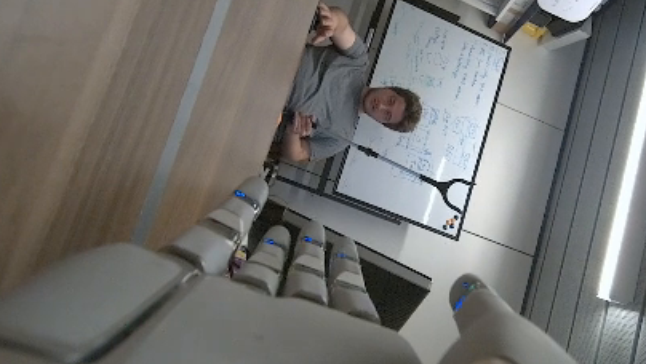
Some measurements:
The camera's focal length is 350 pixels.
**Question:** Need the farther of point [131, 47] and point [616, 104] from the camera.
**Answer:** Point [616, 104]

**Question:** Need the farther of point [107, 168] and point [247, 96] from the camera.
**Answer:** Point [247, 96]

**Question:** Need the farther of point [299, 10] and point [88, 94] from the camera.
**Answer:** Point [299, 10]

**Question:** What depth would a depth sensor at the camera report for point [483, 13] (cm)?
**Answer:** 237.6 cm

